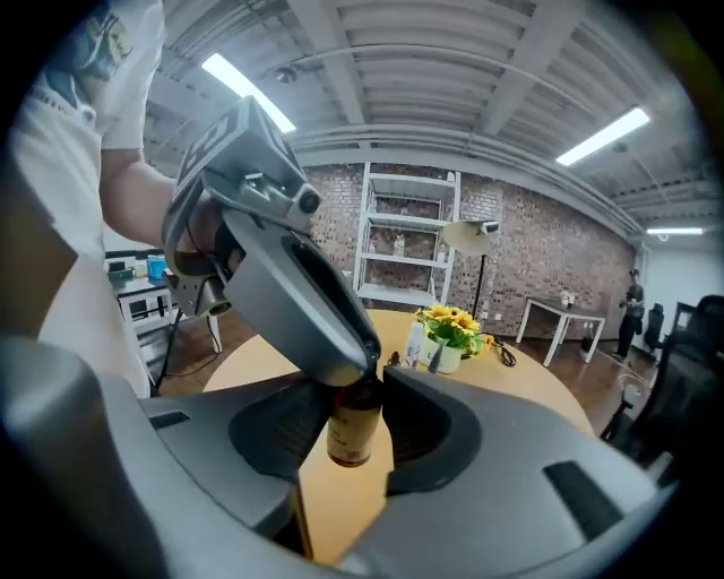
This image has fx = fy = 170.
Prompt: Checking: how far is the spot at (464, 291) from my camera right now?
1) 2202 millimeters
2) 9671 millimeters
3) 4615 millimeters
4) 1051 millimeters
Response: 1

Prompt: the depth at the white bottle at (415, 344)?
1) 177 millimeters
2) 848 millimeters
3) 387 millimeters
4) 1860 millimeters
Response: 3

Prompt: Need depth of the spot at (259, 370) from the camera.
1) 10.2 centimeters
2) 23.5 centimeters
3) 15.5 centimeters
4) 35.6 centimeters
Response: 4

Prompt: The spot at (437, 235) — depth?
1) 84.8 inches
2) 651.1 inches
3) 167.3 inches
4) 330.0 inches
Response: 1

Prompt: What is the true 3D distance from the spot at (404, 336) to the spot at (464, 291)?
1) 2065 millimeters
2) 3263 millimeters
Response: 1

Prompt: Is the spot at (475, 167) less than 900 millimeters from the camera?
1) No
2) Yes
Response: 1

